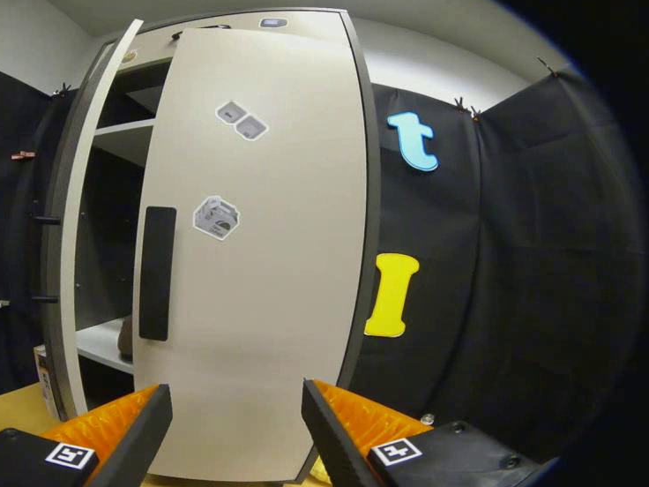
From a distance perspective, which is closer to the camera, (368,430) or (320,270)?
(368,430)

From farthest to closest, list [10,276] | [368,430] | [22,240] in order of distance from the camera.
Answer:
[22,240] → [10,276] → [368,430]

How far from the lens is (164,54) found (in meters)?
0.364

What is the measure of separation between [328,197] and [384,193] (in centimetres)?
69.8

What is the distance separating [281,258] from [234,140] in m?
0.186

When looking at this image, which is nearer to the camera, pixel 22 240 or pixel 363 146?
pixel 363 146

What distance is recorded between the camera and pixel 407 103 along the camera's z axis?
3.413ft

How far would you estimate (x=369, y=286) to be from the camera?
0.366m

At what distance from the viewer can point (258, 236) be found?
0.338 metres

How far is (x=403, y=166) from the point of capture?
1.007 m

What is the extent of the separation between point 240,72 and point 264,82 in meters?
0.045

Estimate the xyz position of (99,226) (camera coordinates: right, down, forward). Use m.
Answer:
(-0.471, -0.052, 0.460)

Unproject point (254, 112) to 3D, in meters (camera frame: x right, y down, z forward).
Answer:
(-0.081, -0.206, 0.343)

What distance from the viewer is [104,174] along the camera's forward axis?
1.513 ft

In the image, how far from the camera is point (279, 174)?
346 millimetres

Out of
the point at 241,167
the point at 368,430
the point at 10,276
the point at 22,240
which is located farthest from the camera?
the point at 22,240

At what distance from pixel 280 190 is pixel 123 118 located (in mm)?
495

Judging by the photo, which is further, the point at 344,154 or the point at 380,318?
the point at 380,318

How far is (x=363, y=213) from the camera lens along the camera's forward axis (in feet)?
1.199

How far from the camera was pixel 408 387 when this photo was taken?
40.77 inches

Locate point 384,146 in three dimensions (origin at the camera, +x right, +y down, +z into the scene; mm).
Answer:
(249, -406, 1006)

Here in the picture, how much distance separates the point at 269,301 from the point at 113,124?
558 mm

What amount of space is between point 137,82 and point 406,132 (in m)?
0.937
